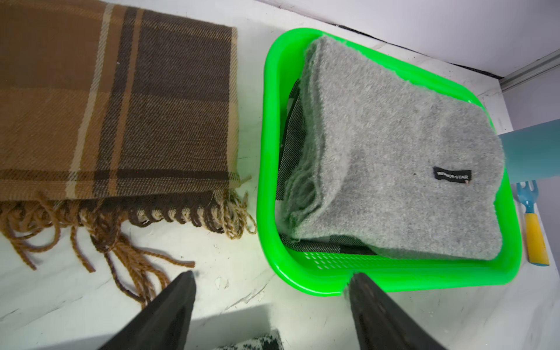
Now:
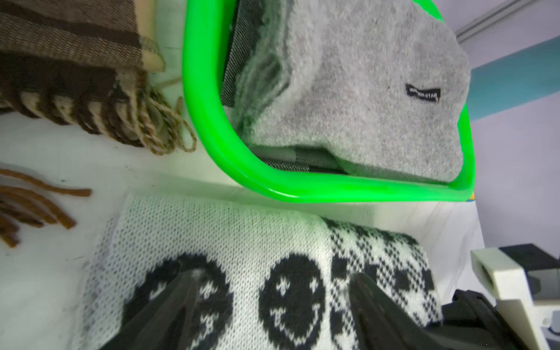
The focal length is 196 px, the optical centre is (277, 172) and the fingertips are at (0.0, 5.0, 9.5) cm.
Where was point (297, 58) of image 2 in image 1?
[327, 185]
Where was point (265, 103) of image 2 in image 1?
[305, 215]
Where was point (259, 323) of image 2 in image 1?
out of view
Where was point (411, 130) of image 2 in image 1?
[440, 211]
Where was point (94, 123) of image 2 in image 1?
[199, 221]
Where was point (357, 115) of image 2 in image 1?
[379, 211]
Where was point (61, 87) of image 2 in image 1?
[185, 203]
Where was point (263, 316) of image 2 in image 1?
out of view
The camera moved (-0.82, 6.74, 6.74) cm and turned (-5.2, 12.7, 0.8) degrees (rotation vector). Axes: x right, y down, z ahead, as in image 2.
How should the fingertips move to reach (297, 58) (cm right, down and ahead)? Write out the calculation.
Match in image 1: (327, 185)
Lens distortion: small, but non-square pixels can throw off triangulation
Depth by eye: about 13.7 cm
Right of the camera: about 1.4 cm
Down from the camera: about -7.4 cm
Offset = (right, down, depth) - fingertips = (1.4, -7.4, 13.7) - (0.0, 5.0, 9.5) = (1.4, -12.4, 4.2) cm
If I closed now, would that point be between the fingertips? no
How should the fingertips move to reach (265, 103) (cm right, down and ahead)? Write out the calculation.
Match in image 1: (305, 215)
Lens distortion: small, but non-square pixels can throw off triangulation
Depth by eye: about 14.0 cm
Right of the camera: about -0.8 cm
Down from the camera: about -4.6 cm
Offset = (right, down, depth) - fingertips = (-0.8, -4.6, 14.0) - (0.0, 5.0, 9.5) = (-0.8, -9.6, 4.5) cm
If I closed now, would that point be between the fingertips? no
